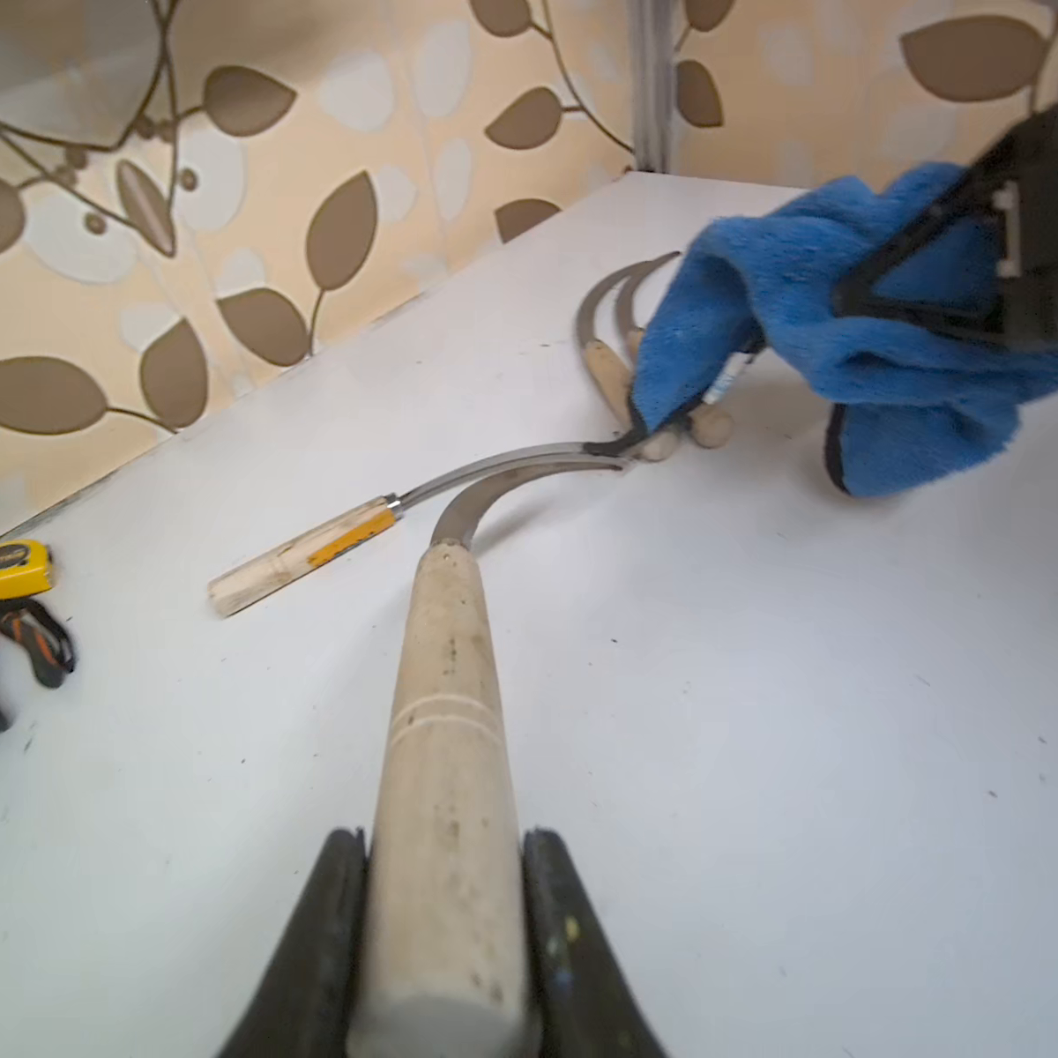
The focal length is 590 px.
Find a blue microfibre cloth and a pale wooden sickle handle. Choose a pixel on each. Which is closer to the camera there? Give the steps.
Blue microfibre cloth: pixel (926, 394), depth ≈ 24.4 cm
Pale wooden sickle handle: pixel (285, 563), depth ≈ 38.9 cm
Compare the depths: 24.4 < 38.9
Closer: blue microfibre cloth
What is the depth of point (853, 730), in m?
0.239
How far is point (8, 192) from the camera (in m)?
0.471
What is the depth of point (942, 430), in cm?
25.4
